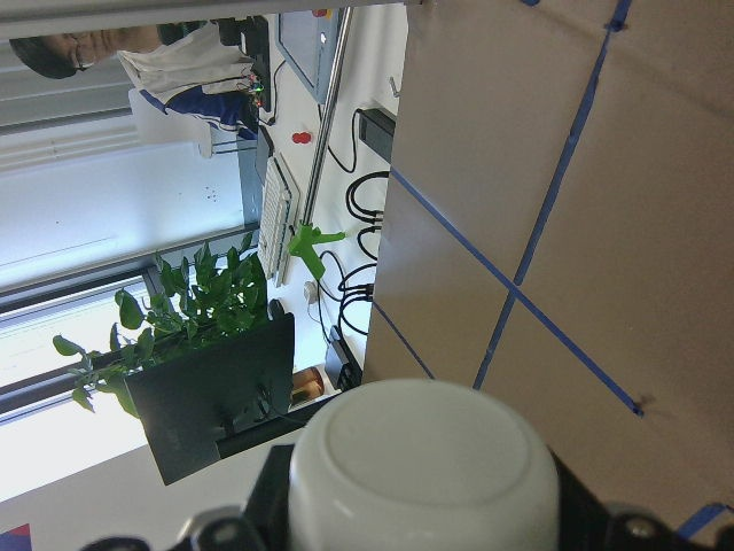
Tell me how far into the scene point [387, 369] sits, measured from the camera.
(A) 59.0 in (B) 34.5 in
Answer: (B) 34.5 in
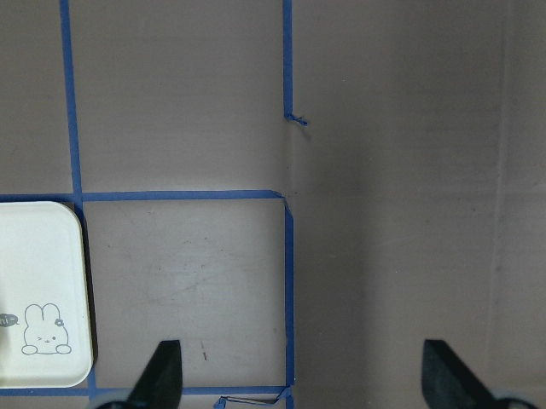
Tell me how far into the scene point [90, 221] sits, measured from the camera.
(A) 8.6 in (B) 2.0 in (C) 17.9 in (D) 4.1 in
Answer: (C) 17.9 in
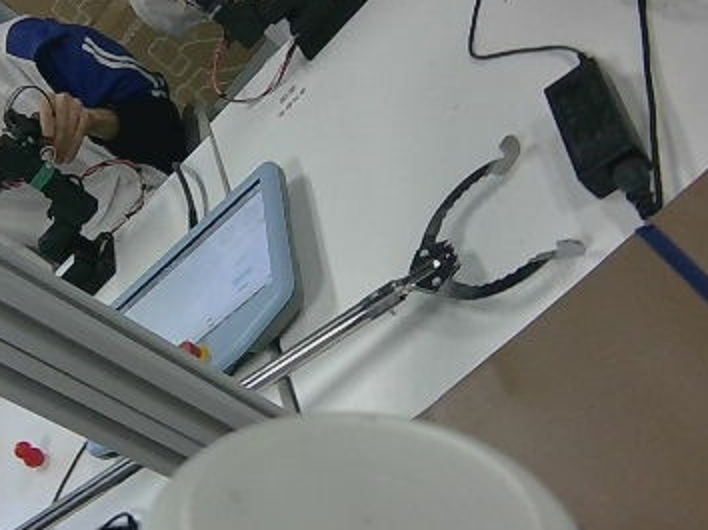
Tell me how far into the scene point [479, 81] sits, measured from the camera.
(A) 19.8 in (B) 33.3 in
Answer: (B) 33.3 in
